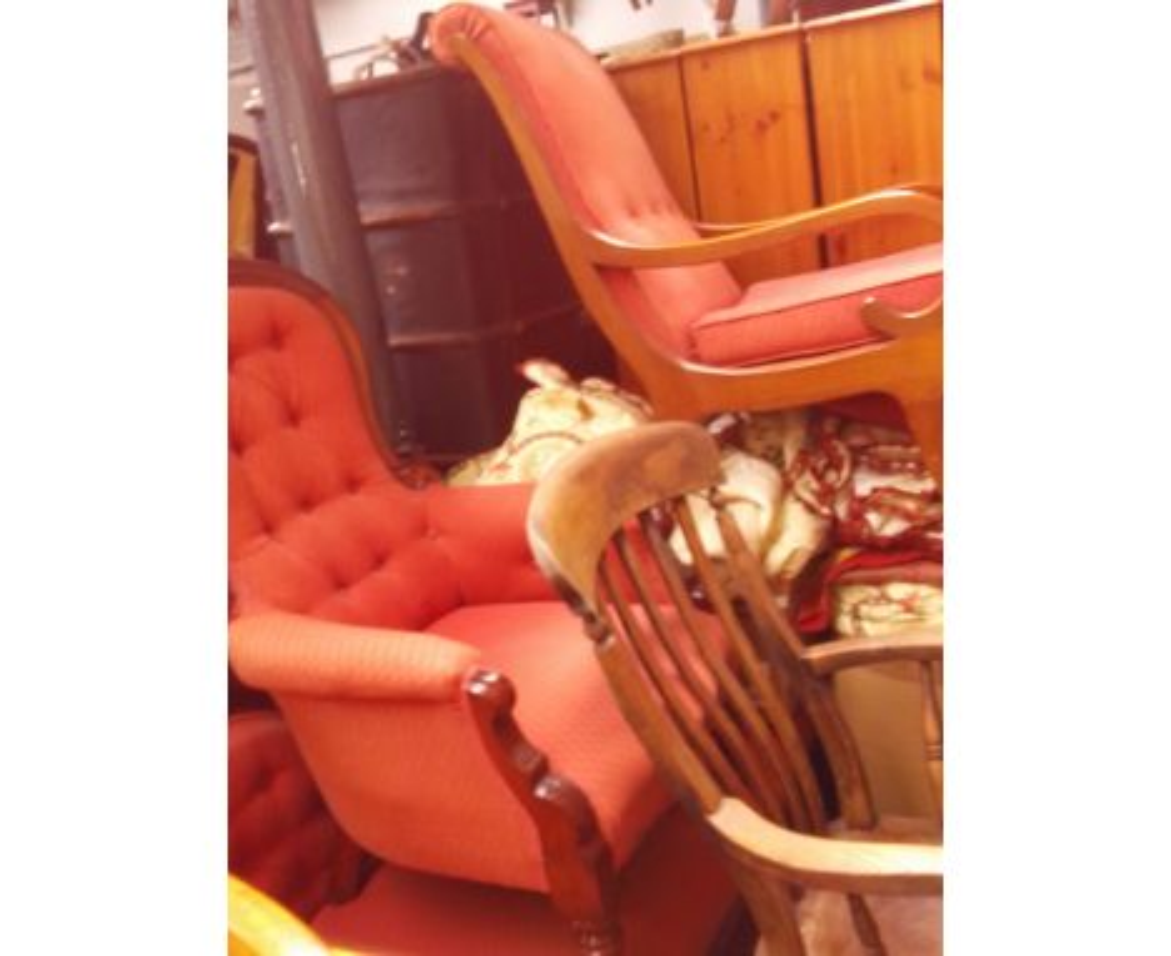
distance from the wooden armchair frame at pixel x=766, y=381 to the chair back cushion at pixel x=316, y=479 = 0.71 meters.
estimated depth of the wooden armchair frame at pixel x=766, y=381 = 2.58 meters.
